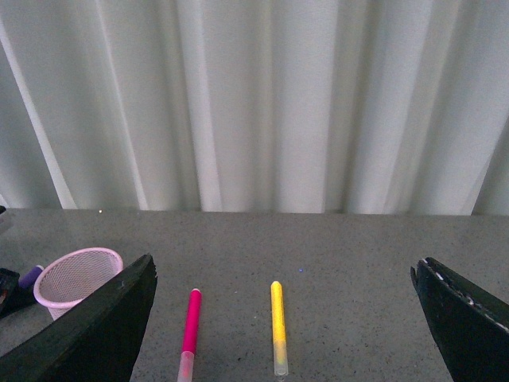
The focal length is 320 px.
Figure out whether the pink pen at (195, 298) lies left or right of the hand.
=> left
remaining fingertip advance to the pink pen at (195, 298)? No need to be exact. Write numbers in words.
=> two hundred thirty-seven millimetres
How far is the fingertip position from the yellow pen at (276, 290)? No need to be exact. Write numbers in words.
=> three hundred sixty-eight millimetres
